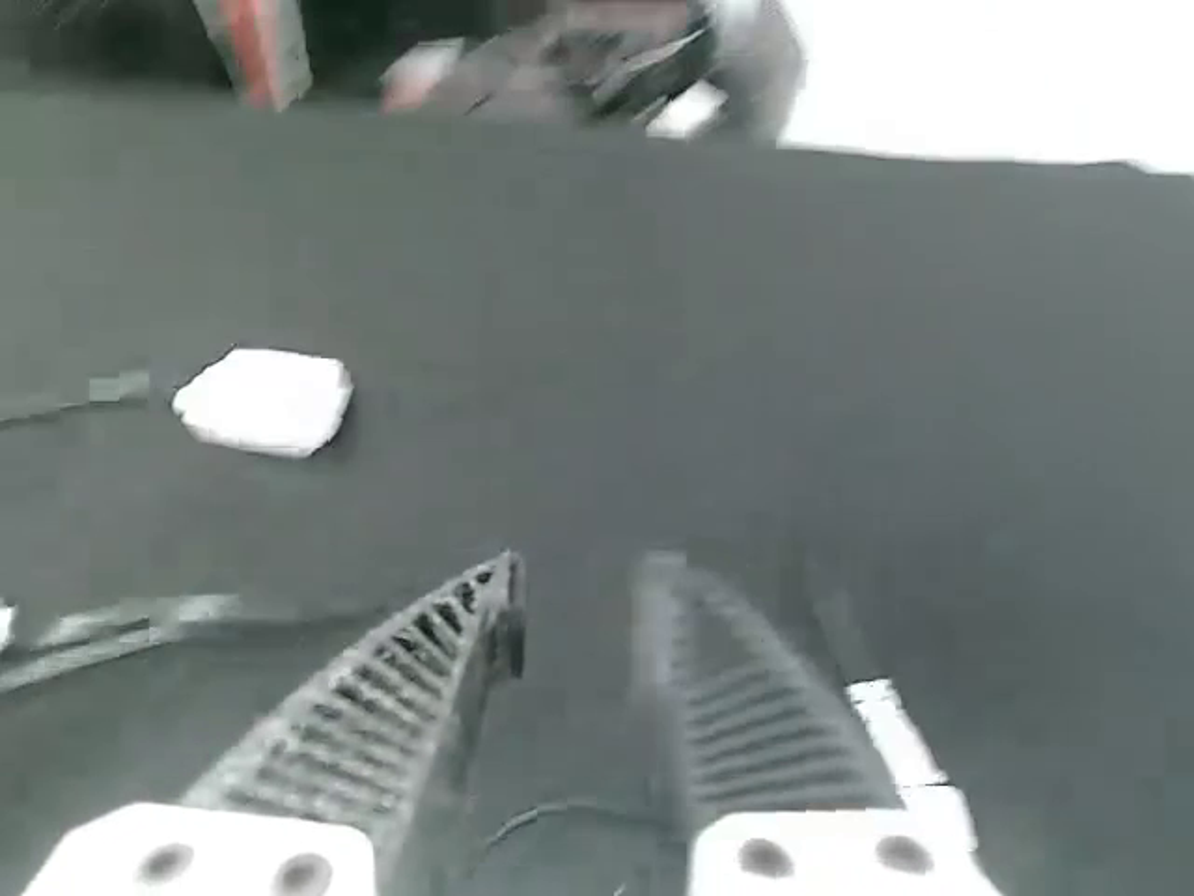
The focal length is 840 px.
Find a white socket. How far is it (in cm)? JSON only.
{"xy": [267, 400], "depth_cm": 33.4}
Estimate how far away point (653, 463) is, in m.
0.356
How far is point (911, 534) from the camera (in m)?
0.356
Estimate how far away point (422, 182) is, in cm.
41.3
